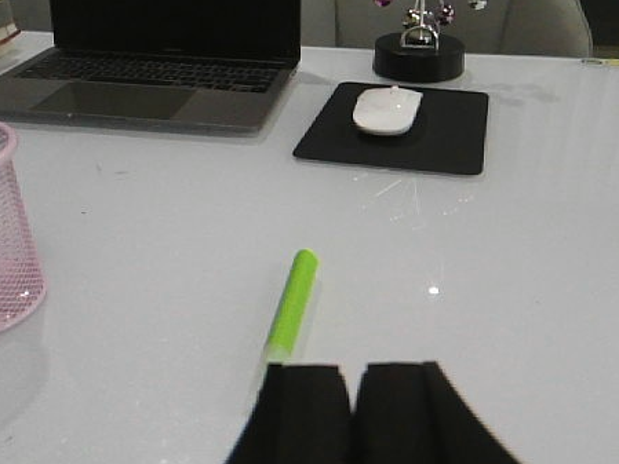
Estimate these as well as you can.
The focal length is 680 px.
Would the bright green highlighter seen at column 291, row 300 be more than 30 cm from the camera in this shot? -> yep
Let me check the distance from the spot at column 313, row 165 to the spot at column 448, row 92. -> 23.0 cm
Estimate the distance from the camera to the spot at column 139, row 441. -> 32.1 cm
Determine whether the spot at column 313, row 165 is located at a distance greater than 80 cm from the camera. -> nope
The spot at column 153, row 208: less than 90 cm from camera? -> yep
Which is further off, the spot at column 525, row 439 or the spot at column 448, row 92? -> the spot at column 448, row 92
Which sits in front relative to the camera, the spot at column 137, row 185 or the spot at column 332, row 360? -> the spot at column 332, row 360
